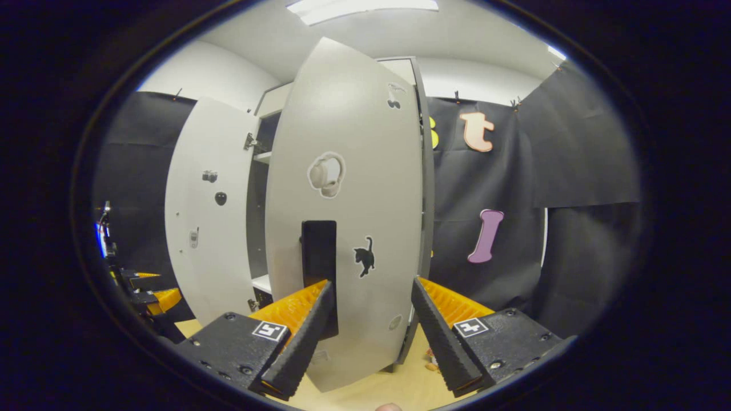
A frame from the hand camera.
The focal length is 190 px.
Which one's nearer, pixel (491, 253) or the headphone sticker at (326, 174)?
The headphone sticker at (326, 174).
Going by depth from the camera, is pixel (493, 137) the nearer one relative to pixel (386, 101)?
No.
Estimate the camera's range to pixel (406, 205). (Unit: millimetres)
279 mm.
Given pixel (229, 296) and pixel (460, 219), return the one farther from the camera.
Pixel (460, 219).
Please report the distance between the lens and pixel (345, 204). (Unit: millimetres)
210 mm.
